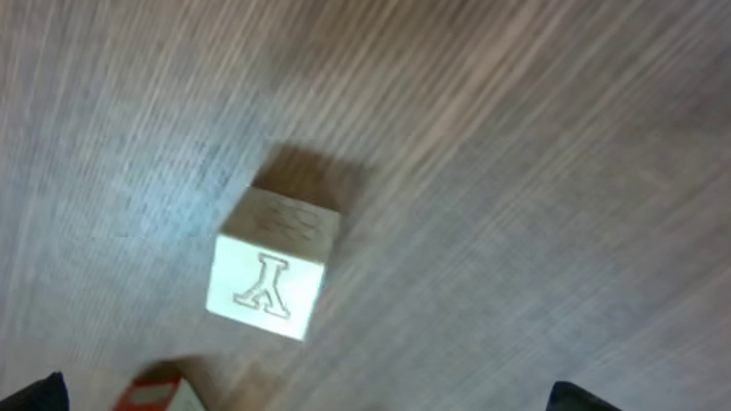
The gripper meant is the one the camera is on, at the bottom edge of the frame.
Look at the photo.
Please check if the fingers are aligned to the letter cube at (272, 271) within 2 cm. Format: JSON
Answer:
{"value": true}
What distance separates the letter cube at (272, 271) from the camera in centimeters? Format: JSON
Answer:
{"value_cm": 14.1}
